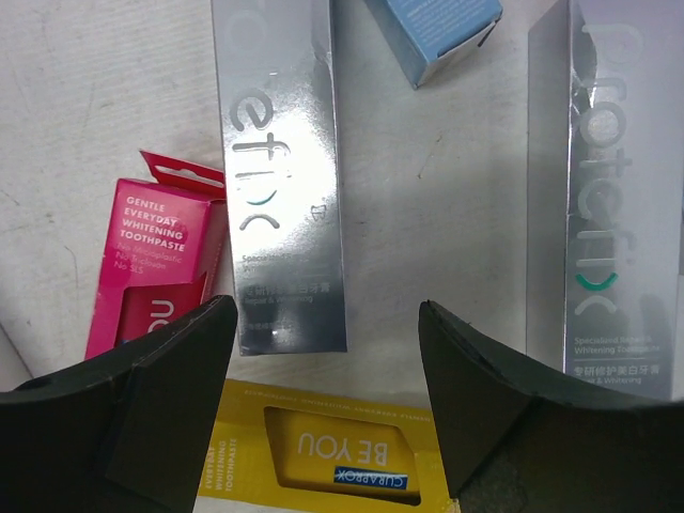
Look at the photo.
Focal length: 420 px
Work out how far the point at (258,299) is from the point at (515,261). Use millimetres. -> My estimate is 120 mm.
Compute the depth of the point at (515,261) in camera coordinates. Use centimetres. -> Roughly 19.6 cm from the viewpoint.
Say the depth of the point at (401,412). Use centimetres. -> That's 19.9 cm.
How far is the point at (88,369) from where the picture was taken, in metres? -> The depth is 0.084 m.
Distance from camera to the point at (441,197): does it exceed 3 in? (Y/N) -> Y
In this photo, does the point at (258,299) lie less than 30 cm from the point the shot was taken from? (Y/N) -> Y
